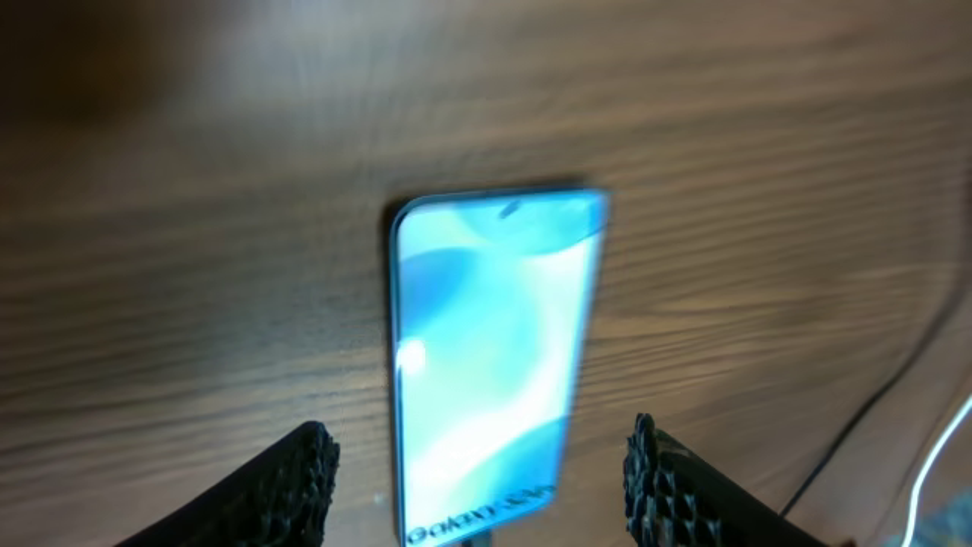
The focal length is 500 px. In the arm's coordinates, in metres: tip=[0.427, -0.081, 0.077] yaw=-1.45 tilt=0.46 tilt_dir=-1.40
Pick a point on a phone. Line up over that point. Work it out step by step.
Phone: at (494, 251)
Going straight down, the gripper lands at: (385, 298)
Gap right in the picture ≈ 0.036 m
Gap up in the picture ≈ 0.011 m
Picture right, in the arm's axes = (cos(yaw), sin(yaw)) = (cos(-1.45), sin(-1.45)) = (0.121, -0.993)
Picture up, in the arm's axes = (-sin(yaw), cos(yaw)) = (0.993, 0.121)
Move = gap right · picture right + gap up · picture up = 0.036 · (0.121, -0.993) + 0.011 · (0.993, 0.121) = (0.015, -0.034) m
Goal = tip + move = (0.427, -0.081) + (0.015, -0.034) = (0.442, -0.115) m
Distance to move = √(0.015² + (-0.034)²) = 0.037 m
Lined up before moving (within 0.02 m)? 0.037 ≥ 0.02, so no
